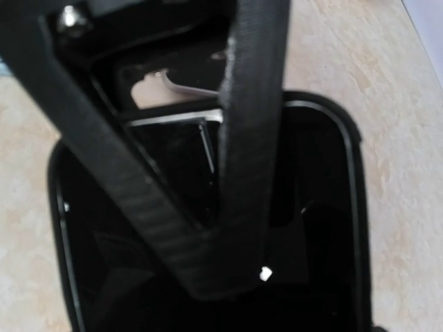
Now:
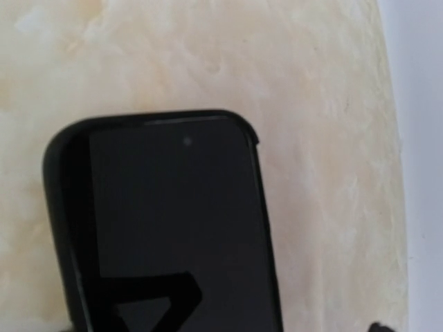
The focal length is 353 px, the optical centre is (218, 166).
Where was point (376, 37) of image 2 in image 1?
out of view
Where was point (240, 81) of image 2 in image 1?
[421, 204]
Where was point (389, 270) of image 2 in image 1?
out of view
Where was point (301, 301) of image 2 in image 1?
out of view
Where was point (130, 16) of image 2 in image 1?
[390, 192]
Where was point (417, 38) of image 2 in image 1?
out of view
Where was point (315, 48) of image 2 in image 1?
[440, 179]
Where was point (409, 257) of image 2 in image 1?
out of view
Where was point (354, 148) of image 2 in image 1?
out of view
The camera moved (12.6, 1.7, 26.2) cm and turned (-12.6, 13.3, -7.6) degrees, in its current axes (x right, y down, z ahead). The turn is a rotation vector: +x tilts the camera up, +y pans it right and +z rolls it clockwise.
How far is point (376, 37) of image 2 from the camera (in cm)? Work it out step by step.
Same point in image 1: out of view, so can't triangulate
Depth by eye ≈ 23.5 cm
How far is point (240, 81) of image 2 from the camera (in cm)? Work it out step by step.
Same point in image 1: (421, 204)
Lens distortion: too large to triangulate
Depth by eye ≈ 14.5 cm
